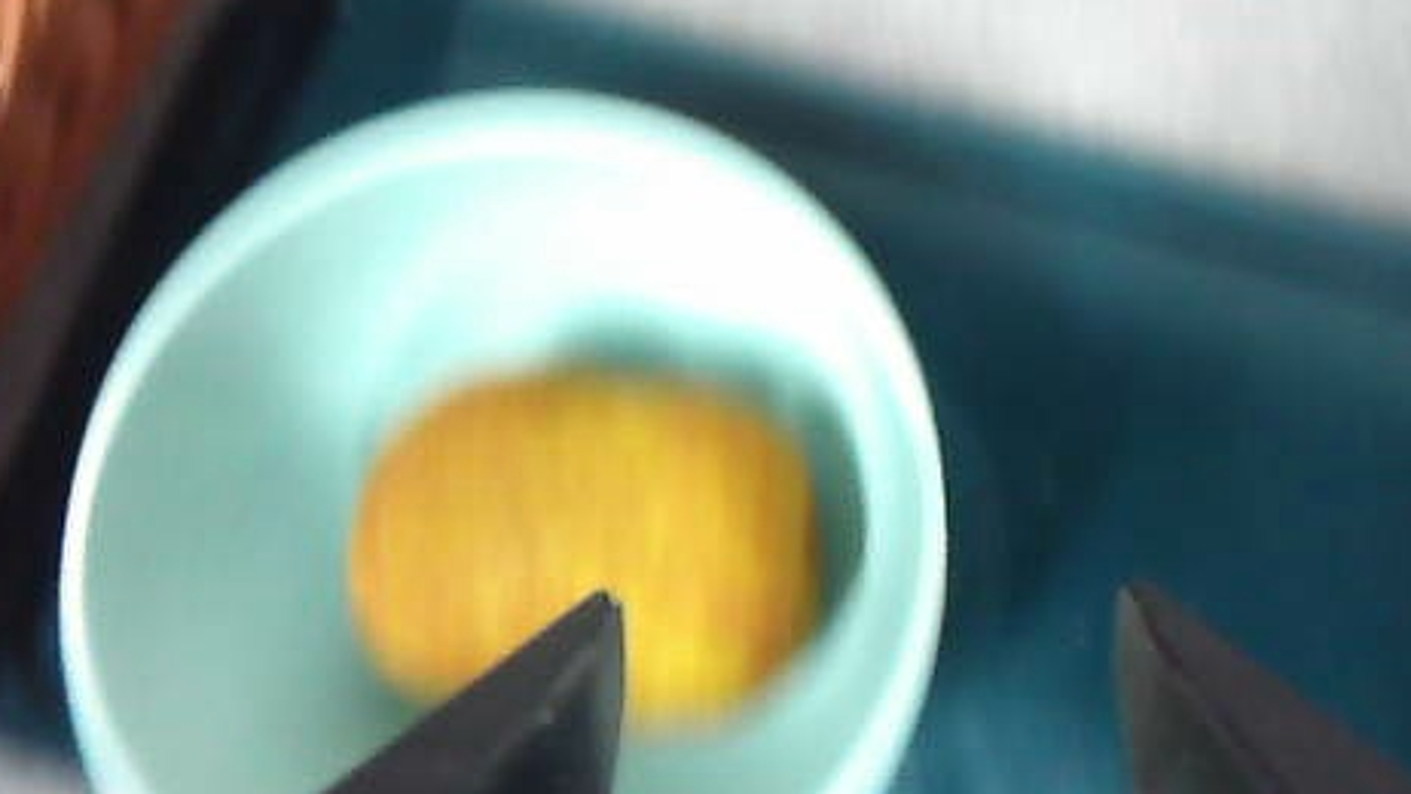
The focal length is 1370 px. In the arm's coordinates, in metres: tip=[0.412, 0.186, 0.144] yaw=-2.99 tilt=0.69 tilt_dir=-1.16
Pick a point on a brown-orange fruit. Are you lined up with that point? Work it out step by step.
Brown-orange fruit: at (578, 539)
Where the gripper would land if it went straight down: (996, 675)
Error right in the image: about -0.053 m
Error up in the image: about 0.017 m
Image right, in the arm's axes = (cos(yaw), sin(yaw)) = (cos(-2.99), sin(-2.99)) = (-0.989, -0.151)
Image up, in the arm's axes = (-sin(yaw), cos(yaw)) = (0.151, -0.989)
Move = error right * image right + error up * image up = -0.053 * (-0.989, -0.151) + 0.017 * (0.151, -0.989) = (0.055, -0.009) m
New position = tip + move = (0.412, 0.186) + (0.055, -0.009) = (0.467, 0.177) m
Distance to move = sqrt(0.055^2 + (-0.009)^2) = 0.056 m
Lined up (within 0.02 m)? 0.056 >= 0.02, so no
